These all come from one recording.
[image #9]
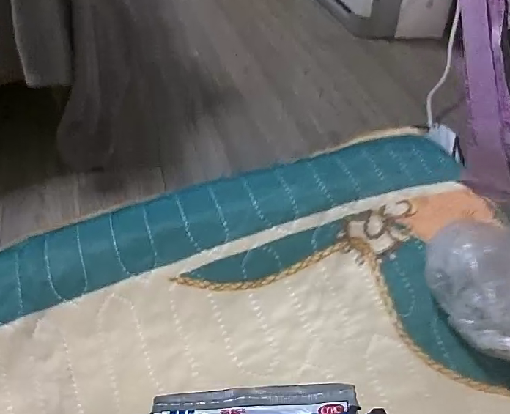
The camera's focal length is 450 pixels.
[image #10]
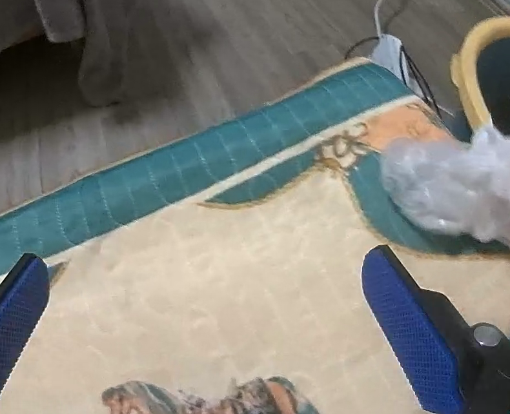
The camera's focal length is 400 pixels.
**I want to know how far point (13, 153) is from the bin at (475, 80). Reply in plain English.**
Measured point to point, point (13, 153) and the bin at (475, 80) are 67.8 cm apart.

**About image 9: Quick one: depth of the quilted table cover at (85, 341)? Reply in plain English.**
The photo places the quilted table cover at (85, 341) at a depth of 19.7 cm.

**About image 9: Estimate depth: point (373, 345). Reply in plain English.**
Measured from the camera, point (373, 345) is 19.9 cm away.

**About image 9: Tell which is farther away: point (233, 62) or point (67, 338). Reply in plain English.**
For point (233, 62) versus point (67, 338), the deeper object is point (233, 62).

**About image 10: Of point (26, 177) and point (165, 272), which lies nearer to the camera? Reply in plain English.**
Between point (26, 177) and point (165, 272), the one more in the foreground is point (165, 272).

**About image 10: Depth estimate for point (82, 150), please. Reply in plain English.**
The distance from the camera to point (82, 150) is 59.3 cm.

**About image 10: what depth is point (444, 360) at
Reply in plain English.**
As far as I can tell, point (444, 360) is 7.1 cm from the camera.

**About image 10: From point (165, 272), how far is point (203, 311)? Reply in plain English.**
Point (203, 311) lies at a distance from point (165, 272) of about 3.6 cm.

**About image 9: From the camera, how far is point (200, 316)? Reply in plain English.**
Point (200, 316) appears at a camera distance of 20.7 cm.

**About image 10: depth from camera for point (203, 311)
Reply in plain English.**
From the lens, point (203, 311) is about 24.3 cm away.

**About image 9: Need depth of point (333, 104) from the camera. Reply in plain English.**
The distance from the camera to point (333, 104) is 73.3 cm.

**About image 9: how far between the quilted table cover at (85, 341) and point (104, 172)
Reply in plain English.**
Between the quilted table cover at (85, 341) and point (104, 172), the distance is 45.7 cm.

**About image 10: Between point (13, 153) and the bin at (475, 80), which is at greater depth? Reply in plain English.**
Comparing the bin at (475, 80) and point (13, 153), the more distant object is point (13, 153).

